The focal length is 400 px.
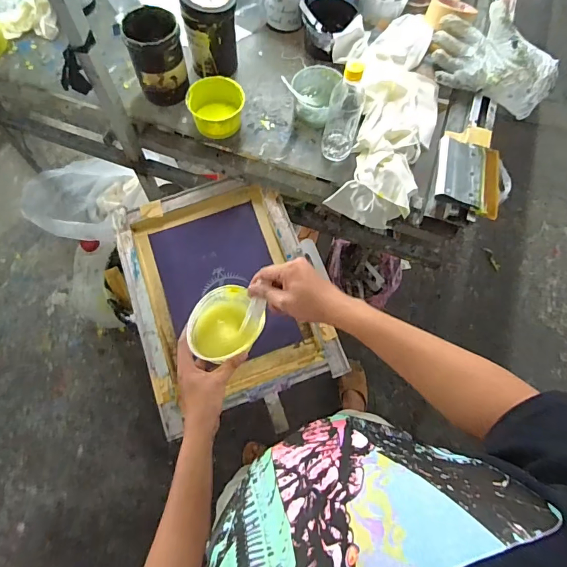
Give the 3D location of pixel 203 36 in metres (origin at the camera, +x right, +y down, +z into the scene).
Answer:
(-0.163, -0.503, 0.780)

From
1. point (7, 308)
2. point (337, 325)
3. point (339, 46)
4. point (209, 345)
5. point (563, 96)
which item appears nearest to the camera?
point (337, 325)

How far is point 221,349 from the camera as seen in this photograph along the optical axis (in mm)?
650

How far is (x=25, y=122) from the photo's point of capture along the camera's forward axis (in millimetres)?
957

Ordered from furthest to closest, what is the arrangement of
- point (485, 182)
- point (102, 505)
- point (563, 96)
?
point (563, 96) > point (102, 505) > point (485, 182)

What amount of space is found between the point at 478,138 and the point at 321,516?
2.590 ft

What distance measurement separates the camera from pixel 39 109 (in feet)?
3.07

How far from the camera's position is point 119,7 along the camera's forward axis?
946 millimetres

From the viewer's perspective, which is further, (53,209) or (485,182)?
(53,209)

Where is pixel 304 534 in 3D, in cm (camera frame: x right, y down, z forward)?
(1.6, 20.4, 34.6)

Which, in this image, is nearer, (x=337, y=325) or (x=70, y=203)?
(x=337, y=325)

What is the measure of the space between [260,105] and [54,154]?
4.511 feet

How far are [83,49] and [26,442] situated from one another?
1.39 m

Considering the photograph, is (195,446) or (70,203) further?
(70,203)

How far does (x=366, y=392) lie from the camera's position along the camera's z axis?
4.887ft

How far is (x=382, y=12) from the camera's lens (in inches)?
36.96

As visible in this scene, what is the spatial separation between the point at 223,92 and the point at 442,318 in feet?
4.12

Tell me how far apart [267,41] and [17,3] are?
0.64m

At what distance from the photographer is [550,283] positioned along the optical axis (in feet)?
5.62

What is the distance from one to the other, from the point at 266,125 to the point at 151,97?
257 mm

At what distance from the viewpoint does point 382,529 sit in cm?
28.8

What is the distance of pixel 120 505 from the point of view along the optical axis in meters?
1.45

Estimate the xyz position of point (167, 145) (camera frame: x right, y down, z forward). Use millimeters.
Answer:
(-268, -319, 898)
